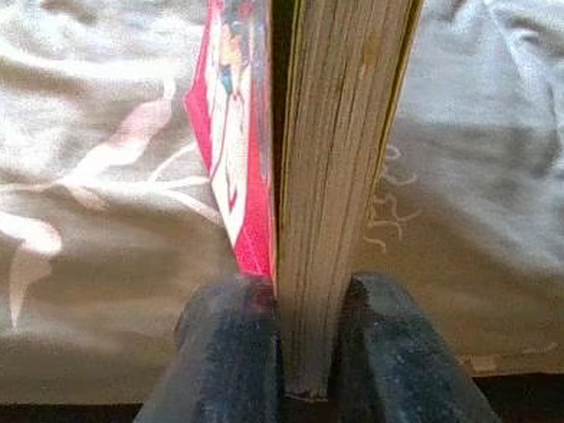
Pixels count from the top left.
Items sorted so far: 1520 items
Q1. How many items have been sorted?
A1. So far, 1520 items have been sorted.

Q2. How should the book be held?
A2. Firmly by both covers, keeping it closed.

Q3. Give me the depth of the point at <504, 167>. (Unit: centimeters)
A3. around 29.1 cm

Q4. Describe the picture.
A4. Two dark gripper fingers hold a thick book with its page edges showing, above shiny pale fabric with a leafy pattern.

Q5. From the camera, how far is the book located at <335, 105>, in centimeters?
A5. around 7.4 cm

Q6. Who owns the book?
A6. The photo can't show who owns it.

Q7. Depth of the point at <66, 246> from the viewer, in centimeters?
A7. around 27.7 cm

